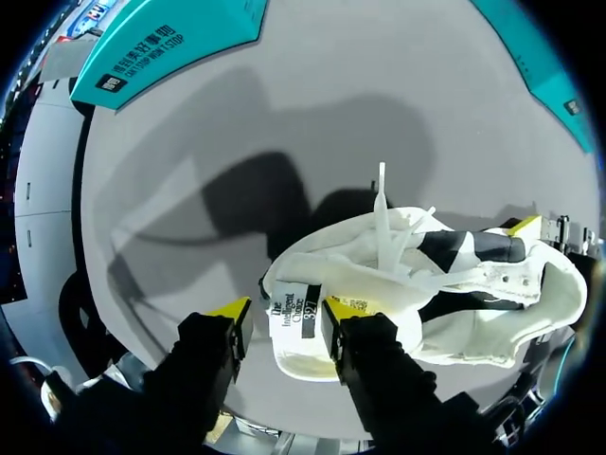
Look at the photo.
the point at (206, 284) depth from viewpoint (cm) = 21.2
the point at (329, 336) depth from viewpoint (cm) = 8.6
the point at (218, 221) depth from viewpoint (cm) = 19.8
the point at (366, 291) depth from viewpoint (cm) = 10.7
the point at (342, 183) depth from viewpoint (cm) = 16.4
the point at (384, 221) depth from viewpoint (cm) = 13.0
